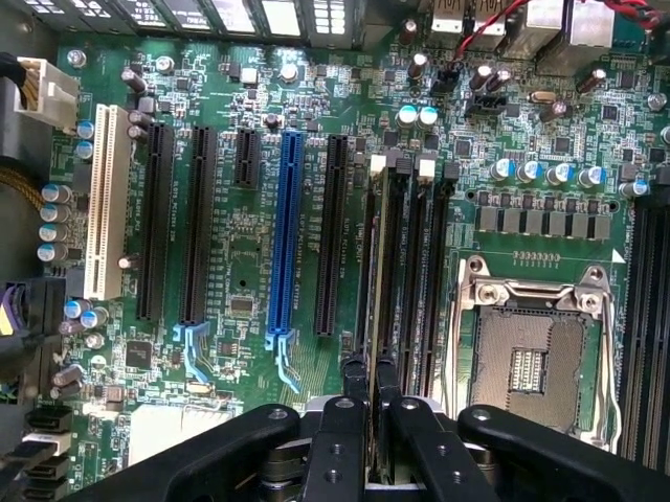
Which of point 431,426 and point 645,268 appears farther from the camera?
point 645,268

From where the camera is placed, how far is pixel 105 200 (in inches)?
7.05

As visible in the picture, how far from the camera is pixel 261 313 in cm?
19.4

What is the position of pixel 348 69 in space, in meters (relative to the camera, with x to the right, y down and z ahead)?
(0.006, -0.087, 0.191)

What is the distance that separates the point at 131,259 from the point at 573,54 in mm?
210

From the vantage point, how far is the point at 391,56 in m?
0.191

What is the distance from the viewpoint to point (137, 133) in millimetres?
181

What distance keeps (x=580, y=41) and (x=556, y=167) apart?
0.051 metres

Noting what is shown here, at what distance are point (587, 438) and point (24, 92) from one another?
0.285m

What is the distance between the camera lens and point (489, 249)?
0.627ft

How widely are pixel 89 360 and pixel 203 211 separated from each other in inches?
3.58

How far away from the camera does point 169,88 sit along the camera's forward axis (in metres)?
0.192

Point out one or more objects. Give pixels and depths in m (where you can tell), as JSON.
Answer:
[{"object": "empty processor socket", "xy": [529, 361], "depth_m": 0.190}, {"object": "ram", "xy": [379, 263]}]

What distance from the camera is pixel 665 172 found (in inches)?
7.28

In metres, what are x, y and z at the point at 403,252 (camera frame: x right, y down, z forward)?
(0.032, -0.001, 0.191)

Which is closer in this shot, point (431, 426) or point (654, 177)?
point (431, 426)

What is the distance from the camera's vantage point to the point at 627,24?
0.593 feet
